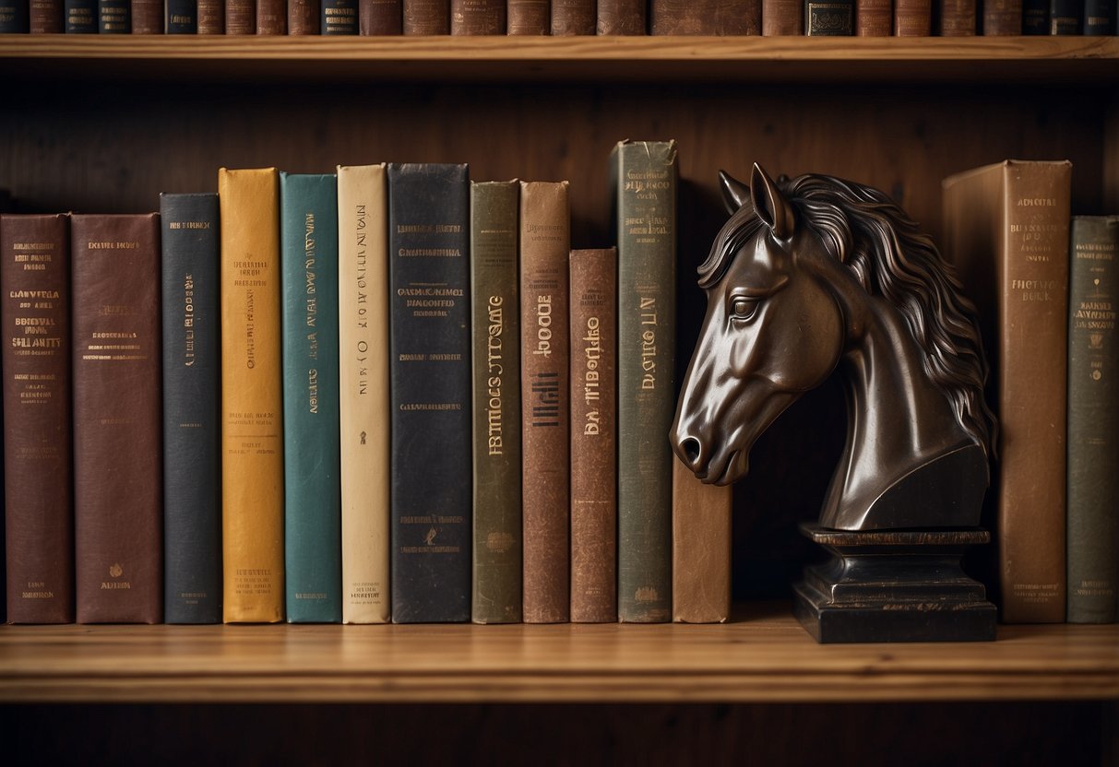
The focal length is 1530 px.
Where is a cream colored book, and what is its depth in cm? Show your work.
Location: (365, 389)
Edge pixels: (362, 168), (365, 620)
Size in the image = sqrt((365 - 362)^2 + (620 - 168)^2) = 452 px
Actual size: about 24.1 cm
Distance = focal length * actual size / size in the image = 1530 * 24.1 / 452 = 81.6 cm
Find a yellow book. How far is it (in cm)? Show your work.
Location: (251, 395)
Edge pixels: (251, 171), (254, 620)
Size in the image = sqrt((254 - 251)^2 + (620 - 171)^2) = 449 px
Actual size: about 24.0 cm
Distance = focal length * actual size / size in the image = 1530 * 24.0 / 449 = 81.8 cm
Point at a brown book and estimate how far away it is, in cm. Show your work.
Location: (1025, 358)
Edge pixels: (1008, 160), (1039, 619)
Size in the image = sqrt((1039 - 1008)^2 + (619 - 160)^2) = 460 px
Actual size: about 24.6 cm
Distance = focal length * actual size / size in the image = 1530 * 24.6 / 460 = 81.8 cm
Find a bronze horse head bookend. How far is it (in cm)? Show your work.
Location: (897, 395)
Edge pixels: (755, 164), (930, 637)
Size in the image = sqrt((930 - 755)^2 + (637 - 164)^2) = 504 px
Actual size: about 26.4 cm
Distance = focal length * actual size / size in the image = 1530 * 26.4 / 504 = 80.1 cm
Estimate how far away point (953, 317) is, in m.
0.802
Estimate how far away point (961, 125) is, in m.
0.925
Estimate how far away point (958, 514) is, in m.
0.799
